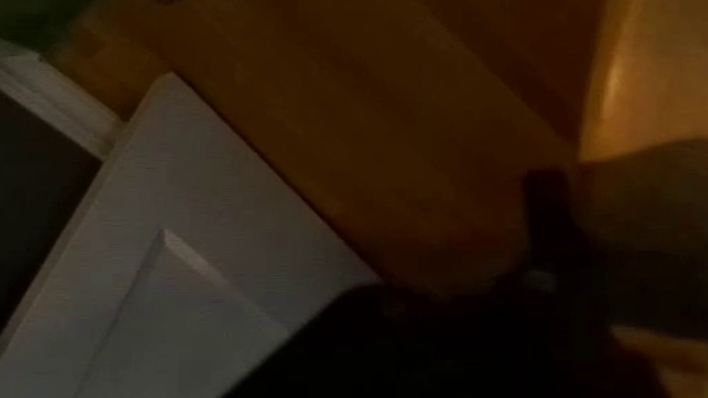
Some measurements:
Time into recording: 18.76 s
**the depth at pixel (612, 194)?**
Looks like 0.14 m.

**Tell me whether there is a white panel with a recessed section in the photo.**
Yes, a white panel with a recessed section is at the lower left.

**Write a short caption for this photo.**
Dim, tilted view of a white door and wooden floor

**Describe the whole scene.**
This is a dim, blurry, tilted indoor view. A pale door-like panel with a recessed section fills the lower left, next to a brown wooden floor. A dark shape covers the bottom centre and right, and a lighter orange-brown surface shows at the upper right.

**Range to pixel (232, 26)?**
It's 1.35 m away.

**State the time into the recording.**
The time into the recording is 18.76 s.

